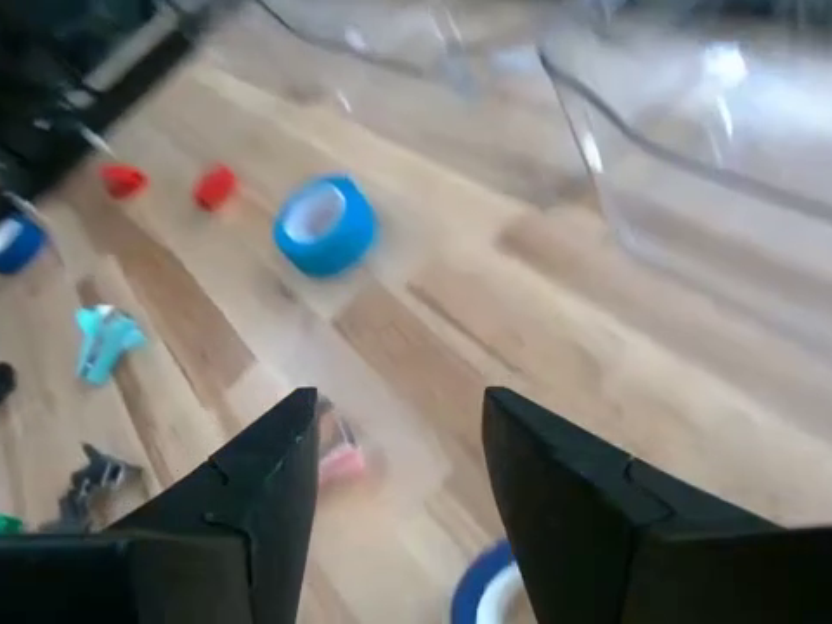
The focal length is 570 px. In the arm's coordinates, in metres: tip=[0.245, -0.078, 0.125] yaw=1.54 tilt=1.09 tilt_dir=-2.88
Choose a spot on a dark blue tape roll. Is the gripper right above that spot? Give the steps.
Dark blue tape roll: pixel (496, 557)
Spot straight below the gripper: (567, 569)
Error right in the picture ≈ -0.021 m
Error up in the picture ≈ 0.003 m
Picture right, in the arm's axes = (cos(yaw), sin(yaw)) = (cos(1.54), sin(1.54)) = (0.031, 1.000)
Picture up, in the arm's axes = (-sin(yaw), cos(yaw)) = (-1.000, 0.031)
Move = error right * picture right + error up * picture up = -0.021 * (0.031, 1.000) + 0.003 * (-1.000, 0.031) = (-0.004, -0.021) m
Target = tip + move = (0.245, -0.078) + (-0.004, -0.021) = (0.241, -0.099) m
Distance to move = sqrt((-0.004)^2 + (-0.021)^2) = 0.021 m
Lined up (within 0.02 m)? 0.021 >= 0.02, so no
